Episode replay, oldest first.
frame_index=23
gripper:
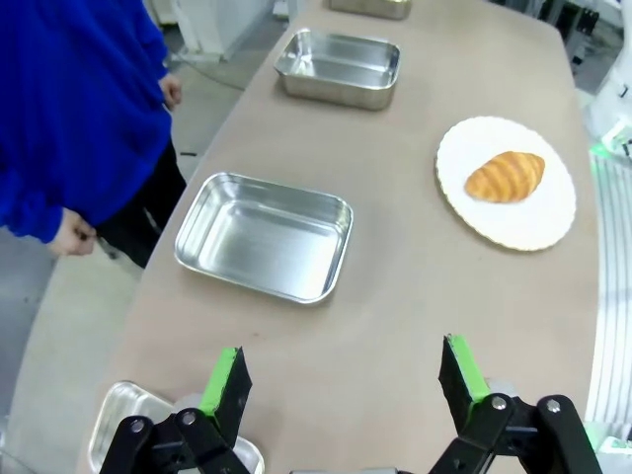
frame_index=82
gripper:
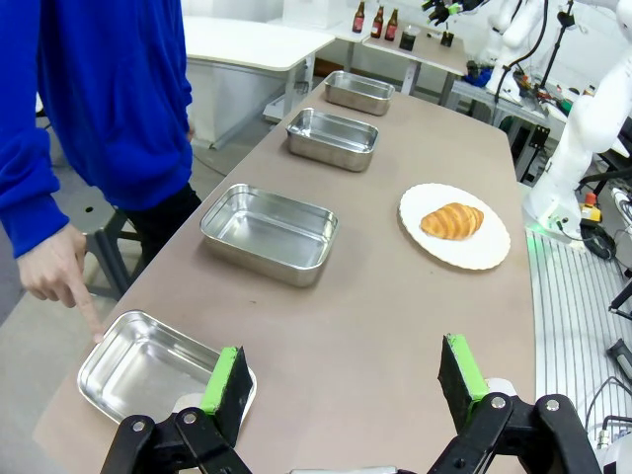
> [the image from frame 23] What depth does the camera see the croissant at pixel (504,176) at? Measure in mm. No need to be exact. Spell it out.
Four hundred twenty-two millimetres.
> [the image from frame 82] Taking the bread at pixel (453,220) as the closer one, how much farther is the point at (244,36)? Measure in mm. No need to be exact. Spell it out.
Seven hundred twenty-five millimetres.
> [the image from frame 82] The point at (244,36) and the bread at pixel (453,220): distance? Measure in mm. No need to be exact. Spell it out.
One thousand two hundred thirty-three millimetres.
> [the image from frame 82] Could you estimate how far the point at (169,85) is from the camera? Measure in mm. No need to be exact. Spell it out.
Six hundred thirteen millimetres.
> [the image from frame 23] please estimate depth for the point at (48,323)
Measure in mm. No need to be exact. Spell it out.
One thousand two hundred sixty-six millimetres.
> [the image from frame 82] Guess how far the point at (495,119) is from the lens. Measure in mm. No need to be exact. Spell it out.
One thousand eight hundred sixty-eight millimetres.
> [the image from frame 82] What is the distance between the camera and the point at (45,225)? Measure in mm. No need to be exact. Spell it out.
Three hundred twenty-five millimetres.
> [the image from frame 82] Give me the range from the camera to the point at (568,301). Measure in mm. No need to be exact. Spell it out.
Seven hundred forty millimetres.
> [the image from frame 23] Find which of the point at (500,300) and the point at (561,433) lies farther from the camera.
The point at (500,300).
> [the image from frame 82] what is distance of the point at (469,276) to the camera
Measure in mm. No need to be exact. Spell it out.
Five hundred sixty millimetres.
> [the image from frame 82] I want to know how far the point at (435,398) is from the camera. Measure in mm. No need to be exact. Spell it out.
Four hundred ten millimetres.
